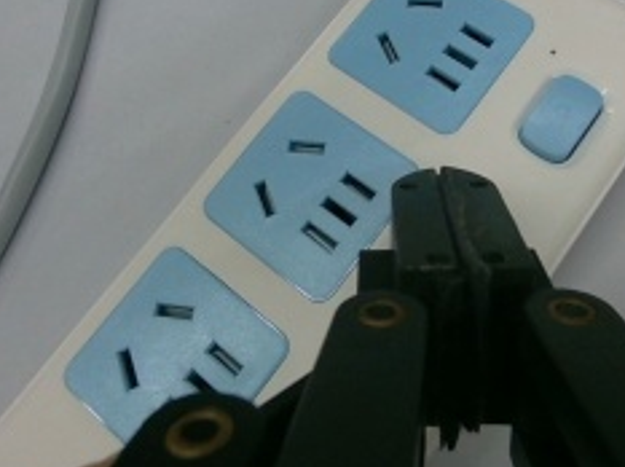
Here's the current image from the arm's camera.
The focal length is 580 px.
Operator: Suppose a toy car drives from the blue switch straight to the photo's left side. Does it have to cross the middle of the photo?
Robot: yes
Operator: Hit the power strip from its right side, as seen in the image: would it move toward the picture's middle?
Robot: yes
